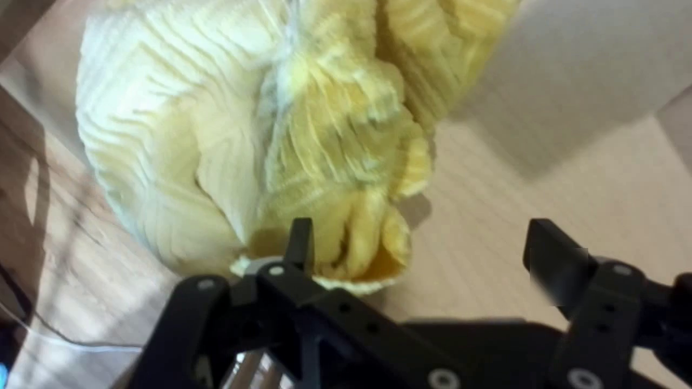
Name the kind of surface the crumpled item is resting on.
A light wood-look surface
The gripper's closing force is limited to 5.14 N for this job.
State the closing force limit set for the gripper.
5.14 N
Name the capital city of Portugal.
Lisbon
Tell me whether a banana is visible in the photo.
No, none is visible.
Estimate how far from the lens the point at (341, 124) is. (in centimetres) Format: JSON
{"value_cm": 19.0}
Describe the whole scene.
A crumpled, ridged piece of soft material, pale cream on one side and yellow on the other, lies on a light wood-look surface. Two black gripper fingers reach in from the bottom of the view. A thin cable runs along the lower left, and soft shadows fall across the surface.
